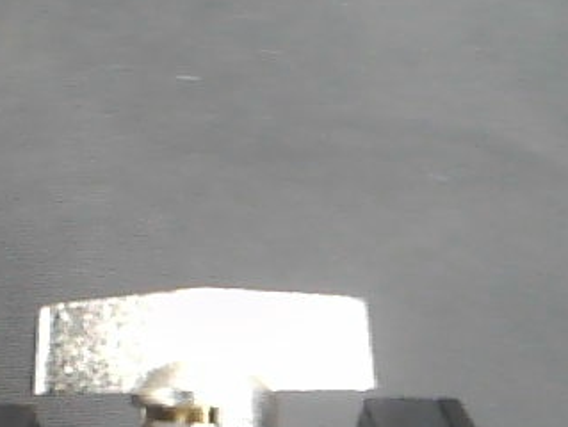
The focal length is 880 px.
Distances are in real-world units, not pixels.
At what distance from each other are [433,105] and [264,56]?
0.387 feet

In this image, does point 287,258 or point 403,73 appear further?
point 403,73

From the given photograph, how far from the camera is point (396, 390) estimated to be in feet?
1.578

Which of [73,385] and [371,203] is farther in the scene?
[371,203]

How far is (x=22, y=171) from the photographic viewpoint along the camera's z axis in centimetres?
54.2

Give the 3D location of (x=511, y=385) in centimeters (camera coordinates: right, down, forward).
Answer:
(12.0, 9.2, 48.8)

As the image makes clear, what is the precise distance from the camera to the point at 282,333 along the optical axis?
0.140m

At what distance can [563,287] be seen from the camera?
523 millimetres

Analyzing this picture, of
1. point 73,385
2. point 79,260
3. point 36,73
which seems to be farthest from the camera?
point 36,73

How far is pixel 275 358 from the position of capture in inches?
5.45

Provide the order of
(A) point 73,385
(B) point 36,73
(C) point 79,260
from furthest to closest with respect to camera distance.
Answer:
(B) point 36,73, (C) point 79,260, (A) point 73,385

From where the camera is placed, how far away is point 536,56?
619 millimetres

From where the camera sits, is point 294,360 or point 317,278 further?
point 317,278

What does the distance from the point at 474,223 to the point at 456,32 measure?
0.513 feet

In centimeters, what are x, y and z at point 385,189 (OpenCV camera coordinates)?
(6.2, -1.5, 55.2)

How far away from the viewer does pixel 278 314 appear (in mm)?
141

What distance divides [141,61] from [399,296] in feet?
0.782

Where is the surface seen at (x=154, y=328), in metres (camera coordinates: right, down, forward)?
(-0.020, 0.018, 0.135)

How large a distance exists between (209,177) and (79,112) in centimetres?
10.1

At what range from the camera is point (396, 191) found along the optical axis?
552 mm

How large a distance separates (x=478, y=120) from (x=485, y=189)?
54 mm

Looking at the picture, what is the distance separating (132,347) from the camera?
0.134 meters
